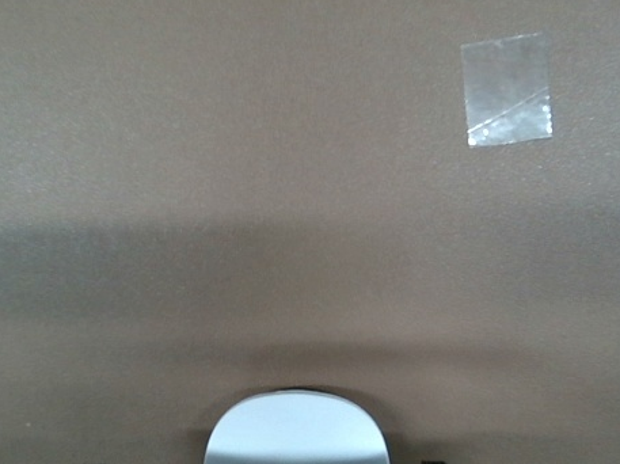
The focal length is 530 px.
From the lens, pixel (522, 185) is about 15.6 cm away.
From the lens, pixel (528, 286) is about 15.7 cm away.
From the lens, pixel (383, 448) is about 15.5 cm away.
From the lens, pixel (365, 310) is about 16.1 cm away.
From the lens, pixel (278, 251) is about 16.1 cm away.
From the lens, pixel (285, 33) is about 15.7 cm away.
